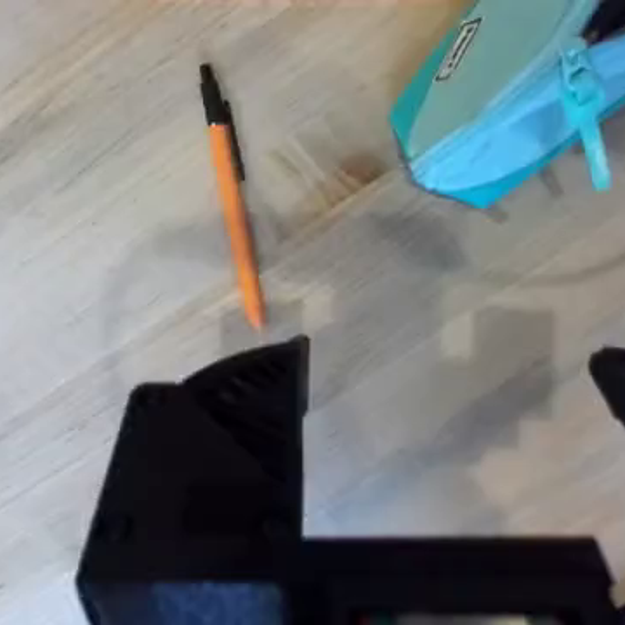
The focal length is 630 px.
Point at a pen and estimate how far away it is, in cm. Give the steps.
Pixel: (219, 115)
Edges: (211, 68), (256, 327)
Apparent size = √((256 − 211)² + (327 − 68)²) = 263 px
Actual size ≈ 14.4 cm
Depth = focal length × actual size / apparent size = 630 × 14.4 / 263 = 34.5 cm
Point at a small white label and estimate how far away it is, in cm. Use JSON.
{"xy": [471, 26], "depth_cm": 31.4}
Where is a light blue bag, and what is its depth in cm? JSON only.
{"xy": [513, 92], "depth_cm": 26.6}
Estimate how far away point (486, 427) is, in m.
0.363
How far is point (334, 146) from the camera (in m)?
0.356
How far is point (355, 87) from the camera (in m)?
0.355
